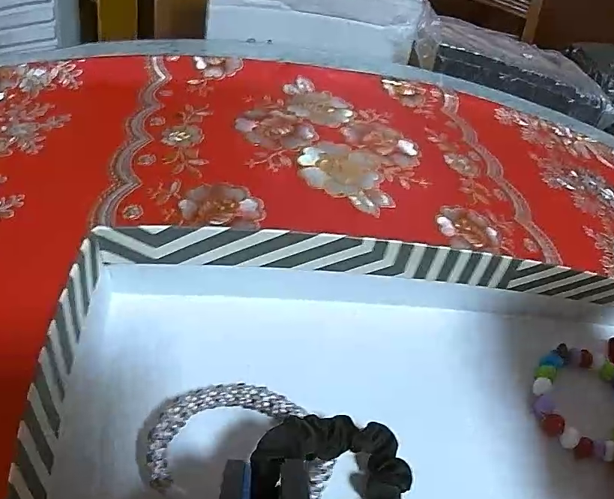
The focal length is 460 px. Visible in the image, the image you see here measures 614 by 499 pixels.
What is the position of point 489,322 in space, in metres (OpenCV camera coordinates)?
(0.089, 0.032, 0.211)

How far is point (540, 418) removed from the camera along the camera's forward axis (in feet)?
0.576

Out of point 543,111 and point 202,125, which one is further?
point 543,111

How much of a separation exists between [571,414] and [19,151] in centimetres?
35.4

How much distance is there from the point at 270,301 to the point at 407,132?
22.1 centimetres

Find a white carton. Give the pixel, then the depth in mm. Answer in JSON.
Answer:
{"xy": [313, 6], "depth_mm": 507}

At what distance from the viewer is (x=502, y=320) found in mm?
213

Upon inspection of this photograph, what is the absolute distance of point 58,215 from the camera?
0.221m

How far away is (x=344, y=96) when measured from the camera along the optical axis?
382 mm

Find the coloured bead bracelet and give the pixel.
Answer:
(553, 422)

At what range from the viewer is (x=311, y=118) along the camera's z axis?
13.35 inches

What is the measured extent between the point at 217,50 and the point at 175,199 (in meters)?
0.253

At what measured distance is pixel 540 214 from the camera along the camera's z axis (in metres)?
0.314

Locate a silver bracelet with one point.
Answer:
(192, 407)

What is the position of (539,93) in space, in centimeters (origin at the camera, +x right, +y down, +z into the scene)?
(32.1, -23.3, 56.3)

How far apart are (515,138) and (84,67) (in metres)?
0.394

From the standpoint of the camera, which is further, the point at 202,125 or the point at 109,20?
the point at 109,20

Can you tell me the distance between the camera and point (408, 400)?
171 mm

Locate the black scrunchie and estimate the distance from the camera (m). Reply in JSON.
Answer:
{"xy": [380, 466], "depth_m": 0.141}

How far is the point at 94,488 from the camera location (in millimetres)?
121

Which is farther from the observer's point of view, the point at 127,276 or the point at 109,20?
the point at 109,20
